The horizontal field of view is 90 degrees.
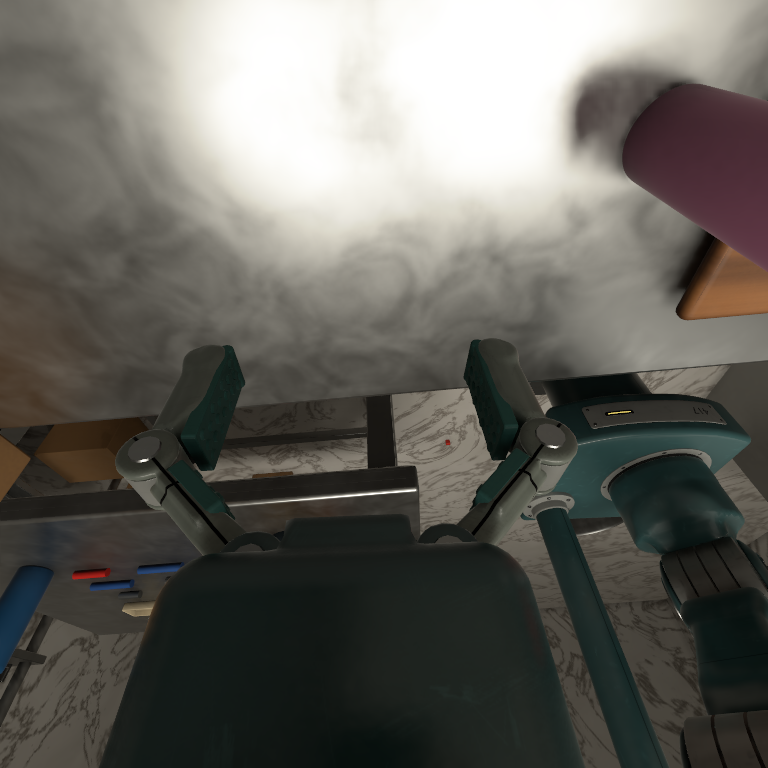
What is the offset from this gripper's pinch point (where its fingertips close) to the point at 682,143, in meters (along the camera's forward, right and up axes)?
(0.084, 0.168, 0.120)

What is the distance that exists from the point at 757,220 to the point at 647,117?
11.1cm

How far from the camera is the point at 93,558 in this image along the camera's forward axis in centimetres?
72.5

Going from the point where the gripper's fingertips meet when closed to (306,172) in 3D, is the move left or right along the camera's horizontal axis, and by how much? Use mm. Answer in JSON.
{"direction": "left", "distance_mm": 42}

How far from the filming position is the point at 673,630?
4106 millimetres

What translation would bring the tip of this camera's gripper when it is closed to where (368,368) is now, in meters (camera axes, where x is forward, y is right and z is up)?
(0.262, -0.006, 0.008)

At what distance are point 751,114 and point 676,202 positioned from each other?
0.043m

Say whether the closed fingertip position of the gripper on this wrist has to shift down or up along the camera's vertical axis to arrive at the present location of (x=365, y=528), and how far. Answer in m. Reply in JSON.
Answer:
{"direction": "down", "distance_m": 0.032}

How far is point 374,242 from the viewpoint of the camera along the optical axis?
289 mm

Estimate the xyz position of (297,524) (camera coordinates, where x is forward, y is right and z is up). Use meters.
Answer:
(0.065, -0.015, -0.024)

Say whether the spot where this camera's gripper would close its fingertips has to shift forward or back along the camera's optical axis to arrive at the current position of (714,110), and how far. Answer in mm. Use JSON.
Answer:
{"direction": "forward", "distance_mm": 76}

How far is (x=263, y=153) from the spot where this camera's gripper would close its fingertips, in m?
0.199

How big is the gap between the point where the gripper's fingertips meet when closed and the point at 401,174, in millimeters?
192

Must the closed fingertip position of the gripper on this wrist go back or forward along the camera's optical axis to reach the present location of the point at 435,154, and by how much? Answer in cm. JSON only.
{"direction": "forward", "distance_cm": 12.9}

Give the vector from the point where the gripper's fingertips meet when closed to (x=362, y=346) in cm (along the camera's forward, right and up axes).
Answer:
(24.1, -1.1, 2.8)

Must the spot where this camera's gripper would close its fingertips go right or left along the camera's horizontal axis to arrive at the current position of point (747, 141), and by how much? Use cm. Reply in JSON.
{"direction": "right", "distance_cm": 17.4}

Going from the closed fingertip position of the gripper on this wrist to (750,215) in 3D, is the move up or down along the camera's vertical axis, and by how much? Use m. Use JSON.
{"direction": "up", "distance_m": 0.066}

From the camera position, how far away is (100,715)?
256.1cm

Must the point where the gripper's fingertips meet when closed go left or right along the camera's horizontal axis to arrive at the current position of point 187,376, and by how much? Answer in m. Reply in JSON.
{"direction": "left", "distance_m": 0.044}

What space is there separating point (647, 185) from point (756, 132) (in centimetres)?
6.5
